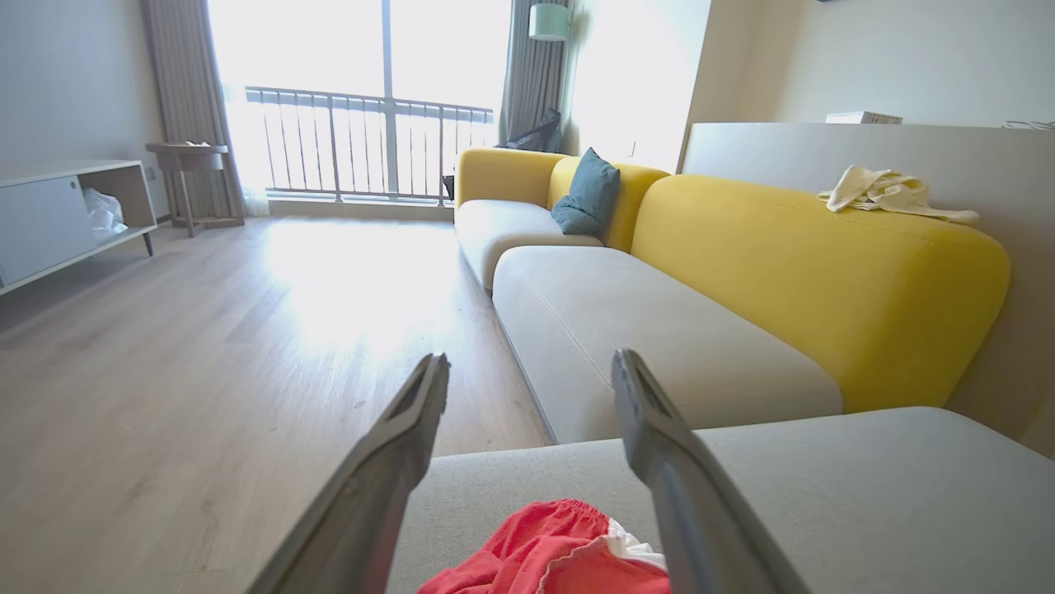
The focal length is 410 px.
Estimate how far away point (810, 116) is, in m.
1.490
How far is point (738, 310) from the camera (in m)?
1.090
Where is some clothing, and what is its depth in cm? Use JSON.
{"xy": [560, 552], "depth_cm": 29.3}
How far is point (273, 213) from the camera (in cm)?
317.4
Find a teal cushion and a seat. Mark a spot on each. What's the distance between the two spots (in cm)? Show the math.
Teal cushion: at (587, 193), depth: about 177.2 cm
Seat: at (824, 494), depth: about 48.4 cm
Offset in the image plane: about 69.4 cm
Depth offset = 177.2 - 48.4 = 128.8 cm
Total distance = sqrt(offset in the image plane^2 + depth offset^2) = sqrt(69.4^2 + 128.8^2) = 146.3 cm
